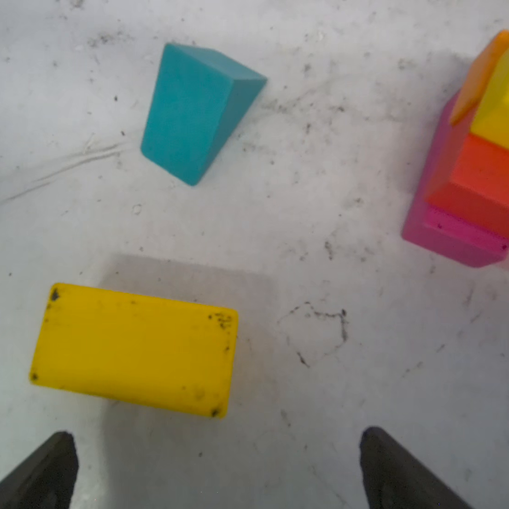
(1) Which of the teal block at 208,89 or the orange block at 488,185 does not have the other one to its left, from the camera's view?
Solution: the teal block
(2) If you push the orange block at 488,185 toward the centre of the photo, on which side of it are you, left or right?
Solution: right
